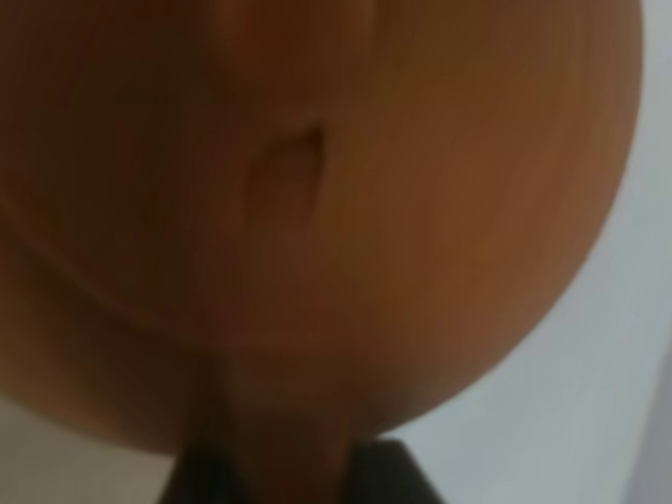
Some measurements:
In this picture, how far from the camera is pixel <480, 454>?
36.0 centimetres.
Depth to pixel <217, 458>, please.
11.2 centimetres.
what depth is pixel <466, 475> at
35.8 centimetres.
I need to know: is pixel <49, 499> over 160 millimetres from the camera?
Yes.
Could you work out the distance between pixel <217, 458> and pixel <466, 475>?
25.6 centimetres.
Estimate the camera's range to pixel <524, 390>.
36.3 centimetres.
